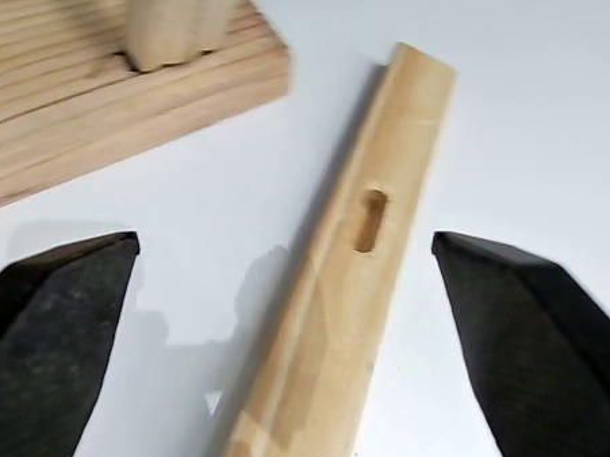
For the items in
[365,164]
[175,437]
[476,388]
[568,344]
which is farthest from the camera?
[365,164]

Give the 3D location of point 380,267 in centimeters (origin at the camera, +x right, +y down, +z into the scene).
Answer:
(2.7, 1.4, 14.9)

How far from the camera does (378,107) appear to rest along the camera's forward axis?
0.185m

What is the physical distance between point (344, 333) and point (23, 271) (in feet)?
0.306

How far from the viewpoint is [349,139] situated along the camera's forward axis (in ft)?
0.648

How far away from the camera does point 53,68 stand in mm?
151

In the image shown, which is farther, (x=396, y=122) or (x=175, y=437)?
(x=396, y=122)

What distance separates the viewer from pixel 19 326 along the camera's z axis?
60 mm

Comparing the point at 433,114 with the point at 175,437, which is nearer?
the point at 175,437

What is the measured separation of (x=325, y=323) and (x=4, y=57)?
15.1 cm

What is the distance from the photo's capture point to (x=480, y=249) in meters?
0.082

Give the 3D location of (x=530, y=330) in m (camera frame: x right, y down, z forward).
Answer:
(0.035, 0.016, 0.065)

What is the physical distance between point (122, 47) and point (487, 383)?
0.169 m

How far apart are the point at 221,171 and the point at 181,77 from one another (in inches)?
1.64

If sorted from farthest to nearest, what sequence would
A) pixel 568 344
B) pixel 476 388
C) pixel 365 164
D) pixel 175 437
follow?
pixel 365 164 → pixel 175 437 → pixel 476 388 → pixel 568 344

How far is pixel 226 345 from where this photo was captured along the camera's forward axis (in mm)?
146

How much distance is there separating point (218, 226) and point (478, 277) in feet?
0.357

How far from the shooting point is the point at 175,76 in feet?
0.553

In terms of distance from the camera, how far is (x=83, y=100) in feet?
0.492

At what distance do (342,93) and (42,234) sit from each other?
0.147 m

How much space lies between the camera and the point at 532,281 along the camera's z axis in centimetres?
6.6

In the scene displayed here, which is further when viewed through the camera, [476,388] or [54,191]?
[54,191]

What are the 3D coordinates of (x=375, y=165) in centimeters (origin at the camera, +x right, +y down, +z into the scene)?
(2.9, -2.6, 16.9)
